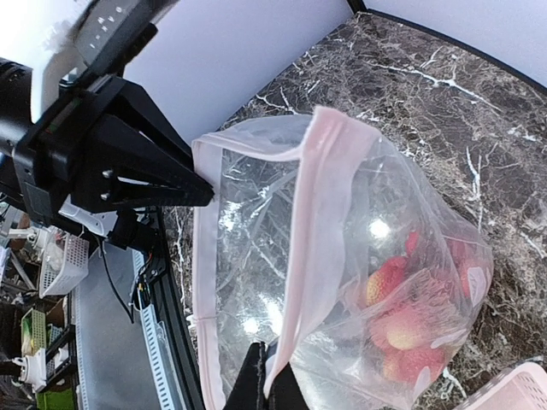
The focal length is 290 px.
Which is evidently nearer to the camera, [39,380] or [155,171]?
[155,171]

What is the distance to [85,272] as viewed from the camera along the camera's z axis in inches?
31.48

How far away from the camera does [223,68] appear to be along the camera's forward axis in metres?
0.644

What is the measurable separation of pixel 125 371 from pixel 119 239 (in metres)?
0.300

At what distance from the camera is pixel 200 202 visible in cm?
17.5

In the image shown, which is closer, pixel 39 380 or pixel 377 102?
pixel 377 102

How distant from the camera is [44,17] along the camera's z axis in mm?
73

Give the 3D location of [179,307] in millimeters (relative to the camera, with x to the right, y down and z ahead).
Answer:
(-162, 192, 515)

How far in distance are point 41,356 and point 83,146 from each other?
1147 millimetres

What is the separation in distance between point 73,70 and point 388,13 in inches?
27.67

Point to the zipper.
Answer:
(315, 222)

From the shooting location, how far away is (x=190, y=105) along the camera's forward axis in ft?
2.215

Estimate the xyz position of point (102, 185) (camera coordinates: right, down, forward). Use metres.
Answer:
(-0.091, -0.011, 0.147)

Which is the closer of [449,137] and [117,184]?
[117,184]

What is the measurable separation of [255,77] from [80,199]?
63.1 cm

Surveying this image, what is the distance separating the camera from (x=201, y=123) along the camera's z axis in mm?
721

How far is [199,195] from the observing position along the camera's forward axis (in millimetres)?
170

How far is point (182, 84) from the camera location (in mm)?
634
